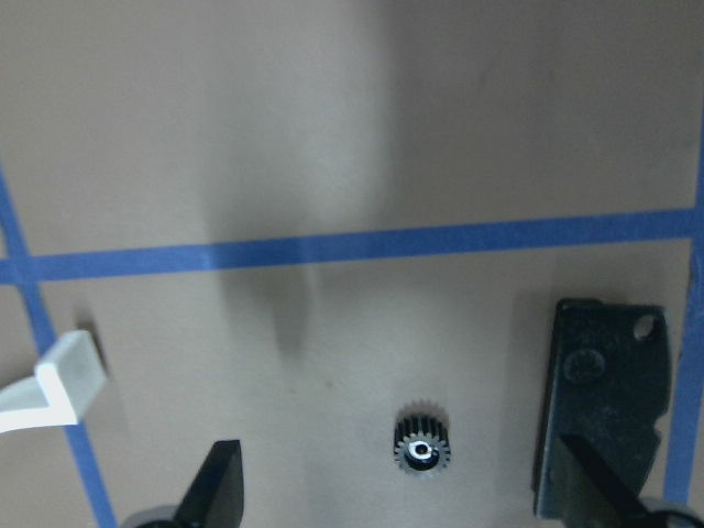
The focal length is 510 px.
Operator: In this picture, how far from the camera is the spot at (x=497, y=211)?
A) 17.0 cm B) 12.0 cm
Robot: A
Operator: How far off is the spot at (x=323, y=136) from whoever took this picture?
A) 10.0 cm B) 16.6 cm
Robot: B
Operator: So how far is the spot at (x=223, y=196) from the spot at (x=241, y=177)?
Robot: 0.9 cm
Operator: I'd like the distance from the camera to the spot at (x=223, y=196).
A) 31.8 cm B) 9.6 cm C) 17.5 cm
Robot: C
